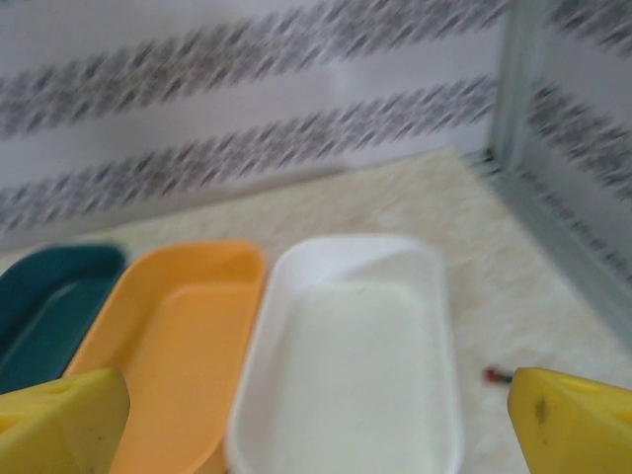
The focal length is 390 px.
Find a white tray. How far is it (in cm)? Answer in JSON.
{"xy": [348, 390], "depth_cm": 35.2}
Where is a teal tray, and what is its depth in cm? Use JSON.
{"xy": [53, 291], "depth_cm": 50.2}
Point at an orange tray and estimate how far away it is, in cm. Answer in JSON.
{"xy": [172, 326], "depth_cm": 43.9}
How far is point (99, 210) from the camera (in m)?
0.580
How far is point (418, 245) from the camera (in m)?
0.384
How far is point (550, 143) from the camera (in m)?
0.510
